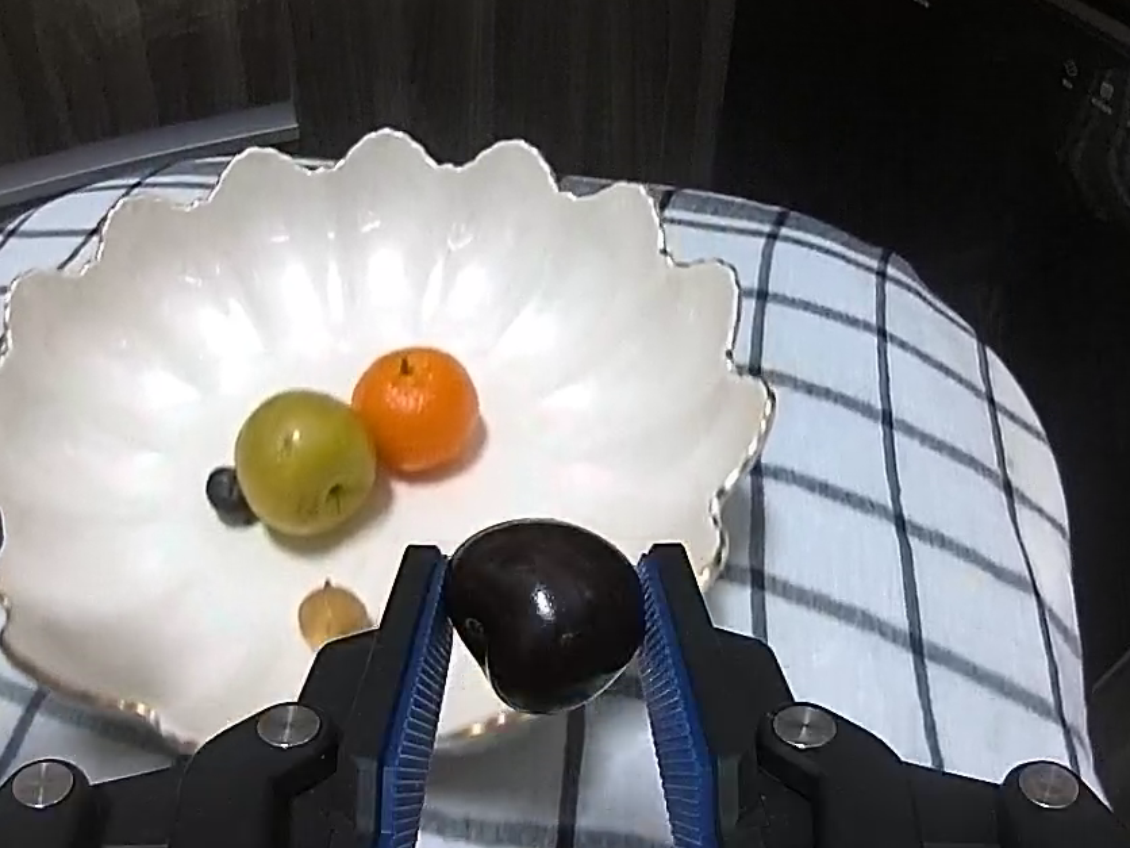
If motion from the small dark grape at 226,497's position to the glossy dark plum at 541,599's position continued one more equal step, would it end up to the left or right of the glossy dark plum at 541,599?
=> right
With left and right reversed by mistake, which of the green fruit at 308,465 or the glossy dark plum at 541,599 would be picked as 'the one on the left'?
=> the glossy dark plum
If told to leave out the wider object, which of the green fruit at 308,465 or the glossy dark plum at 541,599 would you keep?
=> the glossy dark plum
